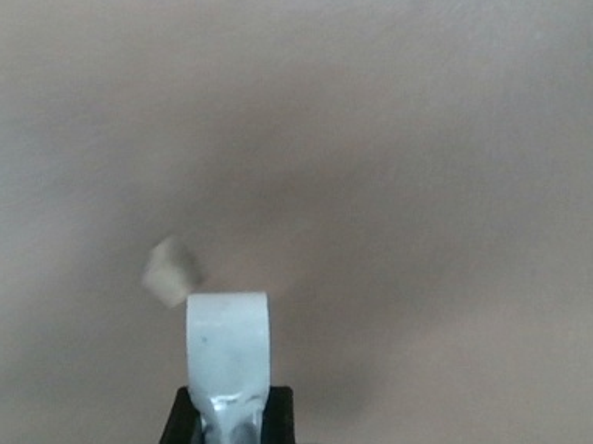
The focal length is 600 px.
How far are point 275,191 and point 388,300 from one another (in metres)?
0.048

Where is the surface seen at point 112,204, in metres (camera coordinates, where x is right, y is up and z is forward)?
(-0.053, 0.005, 0.173)

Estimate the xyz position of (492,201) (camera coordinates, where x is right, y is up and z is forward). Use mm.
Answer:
(56, 6, 172)

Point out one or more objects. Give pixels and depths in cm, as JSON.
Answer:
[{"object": "curled white strip", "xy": [227, 353], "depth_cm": 14.5}]

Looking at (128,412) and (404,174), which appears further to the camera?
(128,412)

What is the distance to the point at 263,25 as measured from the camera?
15.7 cm

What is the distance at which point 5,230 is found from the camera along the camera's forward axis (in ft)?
0.575

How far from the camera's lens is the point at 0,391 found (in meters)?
0.192

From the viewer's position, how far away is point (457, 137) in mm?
166

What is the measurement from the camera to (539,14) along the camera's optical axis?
0.510 ft

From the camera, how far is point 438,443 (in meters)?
0.199

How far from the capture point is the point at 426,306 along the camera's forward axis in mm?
183

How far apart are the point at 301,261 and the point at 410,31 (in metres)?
0.071

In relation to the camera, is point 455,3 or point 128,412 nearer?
point 455,3

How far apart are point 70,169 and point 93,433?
0.089 meters

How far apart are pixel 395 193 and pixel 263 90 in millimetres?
47

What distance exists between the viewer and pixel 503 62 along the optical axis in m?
0.160
